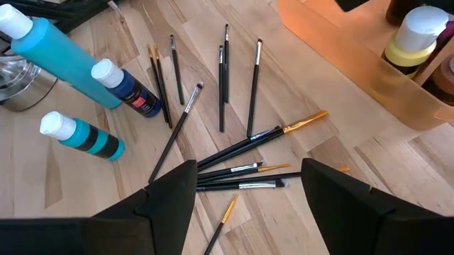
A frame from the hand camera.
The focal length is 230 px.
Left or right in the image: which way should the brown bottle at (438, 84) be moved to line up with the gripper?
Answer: left
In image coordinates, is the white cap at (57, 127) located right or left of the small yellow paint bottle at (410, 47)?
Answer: left
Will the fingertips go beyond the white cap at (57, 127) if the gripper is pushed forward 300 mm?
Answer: Yes.
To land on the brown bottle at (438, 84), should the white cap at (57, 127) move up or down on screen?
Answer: up
